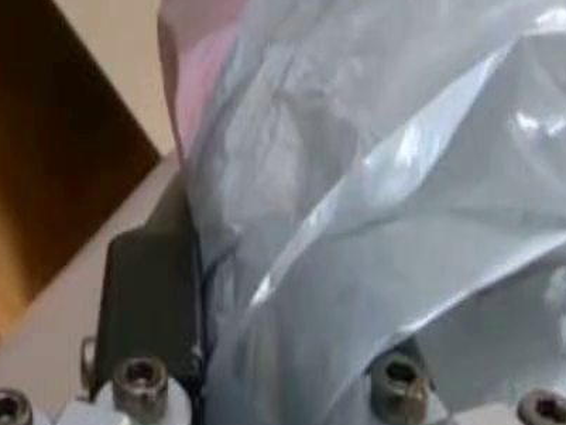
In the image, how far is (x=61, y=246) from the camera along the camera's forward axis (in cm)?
61.4

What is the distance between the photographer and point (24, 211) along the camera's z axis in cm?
58.4

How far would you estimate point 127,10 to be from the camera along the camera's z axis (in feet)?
1.174

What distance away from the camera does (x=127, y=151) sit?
0.744m

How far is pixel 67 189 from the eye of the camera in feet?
2.114

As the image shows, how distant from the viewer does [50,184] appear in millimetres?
626
